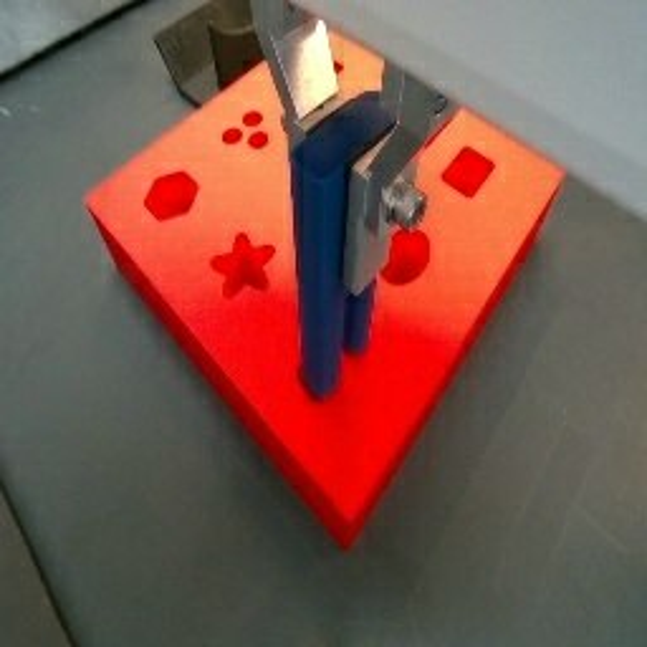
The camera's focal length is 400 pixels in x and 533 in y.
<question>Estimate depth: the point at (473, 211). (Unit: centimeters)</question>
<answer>roughly 24.6 cm</answer>
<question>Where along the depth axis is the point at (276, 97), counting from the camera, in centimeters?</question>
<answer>roughly 30.1 cm</answer>
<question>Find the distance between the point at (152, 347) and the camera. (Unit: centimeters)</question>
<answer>roughly 26.5 cm</answer>
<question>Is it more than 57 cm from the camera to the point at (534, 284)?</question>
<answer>no</answer>
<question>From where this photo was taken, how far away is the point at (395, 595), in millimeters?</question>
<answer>roughly 199 mm</answer>
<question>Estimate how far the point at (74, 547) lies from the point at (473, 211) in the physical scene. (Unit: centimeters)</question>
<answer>roughly 27.2 cm</answer>
